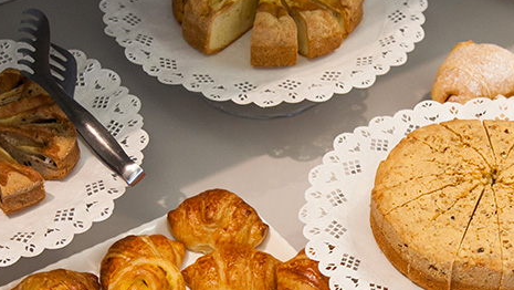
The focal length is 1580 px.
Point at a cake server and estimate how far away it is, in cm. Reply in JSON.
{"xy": [67, 103], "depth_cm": 154.5}
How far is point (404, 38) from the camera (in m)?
1.68
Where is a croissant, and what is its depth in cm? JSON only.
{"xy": [484, 73], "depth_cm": 165.6}
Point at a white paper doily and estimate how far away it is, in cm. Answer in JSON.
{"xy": [231, 64], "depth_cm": 166.2}
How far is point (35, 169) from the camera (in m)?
1.51
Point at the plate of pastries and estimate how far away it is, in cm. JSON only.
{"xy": [264, 9], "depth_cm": 165.6}
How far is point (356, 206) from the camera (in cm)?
150.6
